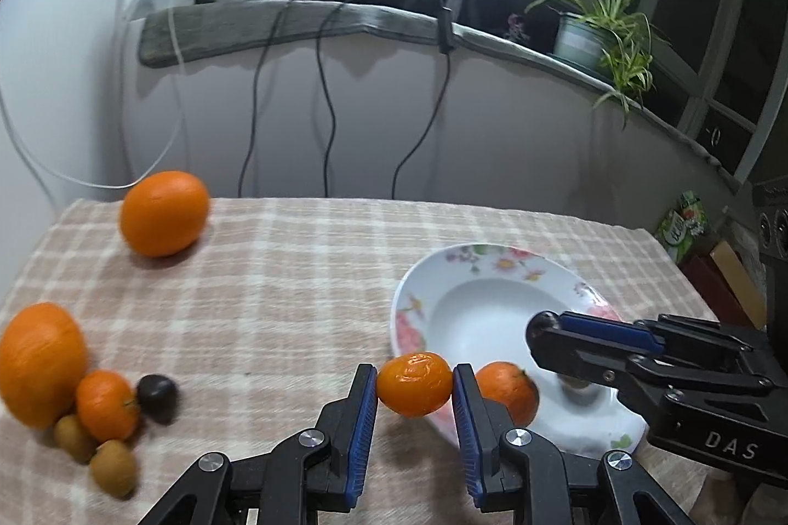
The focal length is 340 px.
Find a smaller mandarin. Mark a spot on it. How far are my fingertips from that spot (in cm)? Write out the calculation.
Where the fingertips would meet: at (414, 376), depth: about 13.1 cm
Smaller mandarin: at (414, 384), depth: about 11.0 cm
Ahead = object depth - fingertip depth = 11.0 - 13.1 = -2.1 cm
Right of the fingertips: about 0.0 cm
Down from the fingertips: about -0.3 cm
Distance = sqrt(ahead^2 + right^2 + down^2) = sqrt((-2.1)^2 + 0.0^2 + (-0.3)^2) = 2.1 cm
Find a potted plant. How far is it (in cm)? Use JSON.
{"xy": [608, 40], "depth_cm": 39.8}
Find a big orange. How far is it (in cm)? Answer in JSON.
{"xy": [164, 214], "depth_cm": 18.3}
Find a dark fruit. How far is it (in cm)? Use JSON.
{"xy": [154, 392], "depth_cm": 12.6}
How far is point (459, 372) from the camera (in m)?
0.114
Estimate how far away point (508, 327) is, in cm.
23.3
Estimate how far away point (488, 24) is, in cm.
90.1
